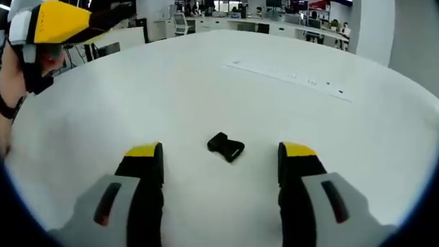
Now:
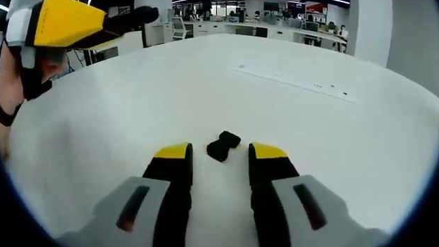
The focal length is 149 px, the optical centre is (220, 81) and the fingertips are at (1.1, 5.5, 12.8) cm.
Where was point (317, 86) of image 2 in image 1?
[312, 83]
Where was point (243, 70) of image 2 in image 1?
[238, 65]
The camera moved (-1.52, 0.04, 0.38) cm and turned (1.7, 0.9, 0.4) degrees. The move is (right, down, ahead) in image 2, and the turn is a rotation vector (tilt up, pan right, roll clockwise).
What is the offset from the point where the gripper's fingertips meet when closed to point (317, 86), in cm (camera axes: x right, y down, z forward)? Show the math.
Match in image 1: (312, 83)
Lens distortion: too large to triangulate
Depth ≈ 25.2 cm
Right of the camera ≈ 19.5 cm
Down from the camera ≈ 1.0 cm
Offset = (right, down, depth) - fingertips = (19.5, 1.0, 25.2) - (1.1, 5.5, 12.8) = (18.4, -4.5, 12.4) cm
Is that point where the fingertips would close? no
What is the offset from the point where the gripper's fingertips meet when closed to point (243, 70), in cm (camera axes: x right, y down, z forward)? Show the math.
Match in image 1: (238, 65)
Lens distortion: small
Corrected for the turn = (238, 65) rotated by (-1.7, -0.9, -0.4) degrees = (235, 69)
Disparity in x = 235 - 243 = -8 px, too small to triangulate
Depth ≈ 33.3 cm
Right of the camera = (x - centre x) · depth / focal length = (243 - 220) · 33.3 / 149 = 5.1 cm
Down from the camera = (y - centre y) · depth / focal length = (70 - 81) · 33.3 / 149 = -2.5 cm
Offset = (right, down, depth) - fingertips = (5.1, -2.5, 33.3) - (1.1, 5.5, 12.8) = (4.0, -8.0, 20.5) cm
Is that point where the fingertips would close? no
